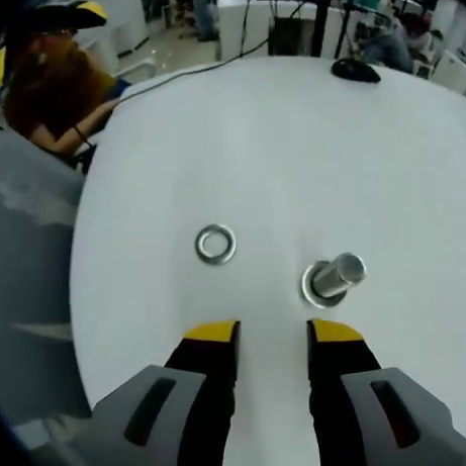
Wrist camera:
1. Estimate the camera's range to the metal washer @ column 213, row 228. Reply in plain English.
The metal washer @ column 213, row 228 sits 183 millimeters from the camera.
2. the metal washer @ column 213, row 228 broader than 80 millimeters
no
